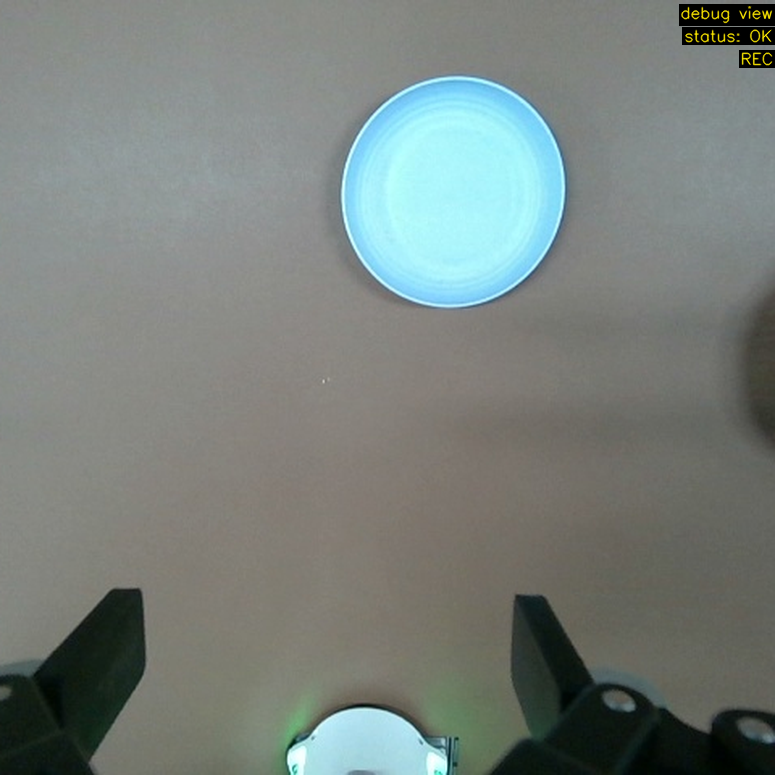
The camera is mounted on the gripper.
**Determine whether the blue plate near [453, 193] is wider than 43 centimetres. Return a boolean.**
False

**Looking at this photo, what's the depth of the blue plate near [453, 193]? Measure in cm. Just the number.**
57.5

